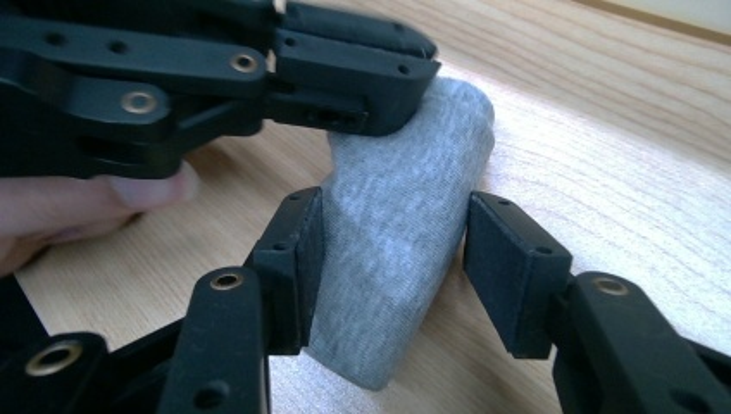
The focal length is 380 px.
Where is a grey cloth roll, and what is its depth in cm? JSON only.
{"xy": [400, 250], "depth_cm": 8.5}
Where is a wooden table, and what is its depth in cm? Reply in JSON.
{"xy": [621, 130], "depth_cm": 11.7}
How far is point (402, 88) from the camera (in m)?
0.09
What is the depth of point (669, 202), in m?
0.11
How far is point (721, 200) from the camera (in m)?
0.10
